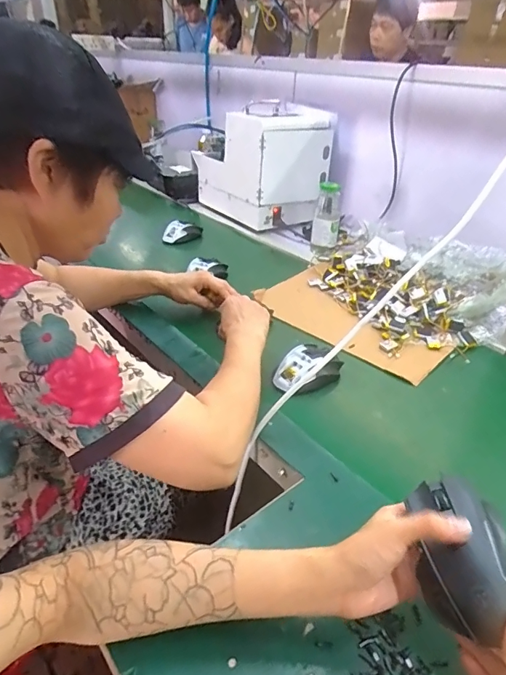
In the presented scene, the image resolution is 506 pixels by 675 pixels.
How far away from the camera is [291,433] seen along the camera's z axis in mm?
568

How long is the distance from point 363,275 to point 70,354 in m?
0.641

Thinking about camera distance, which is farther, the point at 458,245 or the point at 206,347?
the point at 458,245

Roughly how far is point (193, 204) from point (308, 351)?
837 millimetres

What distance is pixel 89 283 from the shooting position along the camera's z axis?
2.618 feet

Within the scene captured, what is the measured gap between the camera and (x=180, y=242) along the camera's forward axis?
1.126 metres

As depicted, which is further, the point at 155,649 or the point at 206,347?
the point at 206,347

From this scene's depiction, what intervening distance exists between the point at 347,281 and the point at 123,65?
4.997ft

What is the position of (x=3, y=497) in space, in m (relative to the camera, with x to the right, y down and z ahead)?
(-0.288, 0.185, 0.509)

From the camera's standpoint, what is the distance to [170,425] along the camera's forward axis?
0.430m

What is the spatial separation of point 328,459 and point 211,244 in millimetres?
745

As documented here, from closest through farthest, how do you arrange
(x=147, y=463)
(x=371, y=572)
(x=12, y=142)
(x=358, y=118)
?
(x=371, y=572) < (x=147, y=463) < (x=12, y=142) < (x=358, y=118)

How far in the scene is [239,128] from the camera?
3.569 ft

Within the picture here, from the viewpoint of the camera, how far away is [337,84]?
3.621ft

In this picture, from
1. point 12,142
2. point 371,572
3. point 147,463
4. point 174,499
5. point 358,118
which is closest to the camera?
point 371,572

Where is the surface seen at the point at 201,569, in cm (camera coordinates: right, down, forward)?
(-4.2, 18.8, 35.8)

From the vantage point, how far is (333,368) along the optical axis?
677mm

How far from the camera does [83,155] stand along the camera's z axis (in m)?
0.468

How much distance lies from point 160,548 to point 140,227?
99.0 cm

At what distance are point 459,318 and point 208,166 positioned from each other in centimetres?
81.8

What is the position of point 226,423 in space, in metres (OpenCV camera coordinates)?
(-0.028, 0.093, 0.472)

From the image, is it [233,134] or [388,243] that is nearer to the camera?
[388,243]

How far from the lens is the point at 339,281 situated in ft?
2.942
